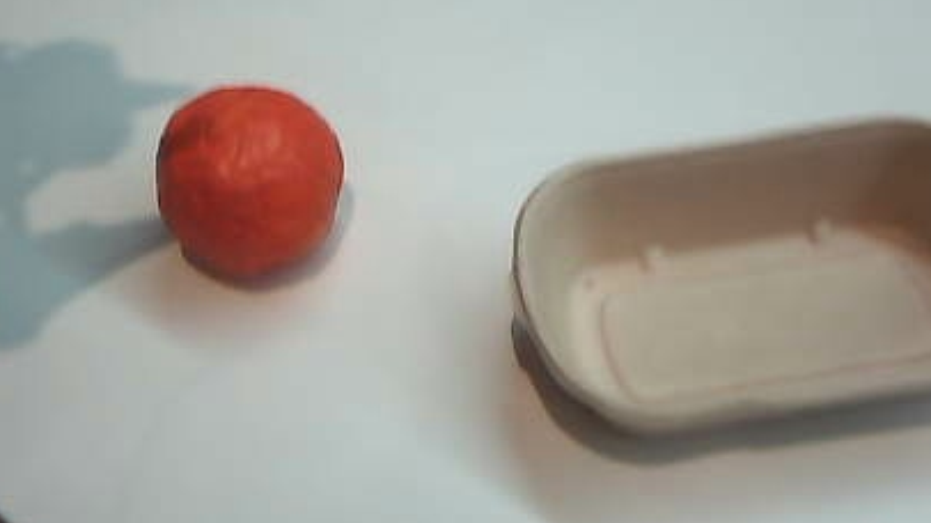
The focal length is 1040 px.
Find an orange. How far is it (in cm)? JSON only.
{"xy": [248, 154], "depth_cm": 38.6}
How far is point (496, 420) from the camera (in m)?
0.386
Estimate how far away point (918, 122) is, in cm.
40.2
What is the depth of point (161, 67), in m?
0.518
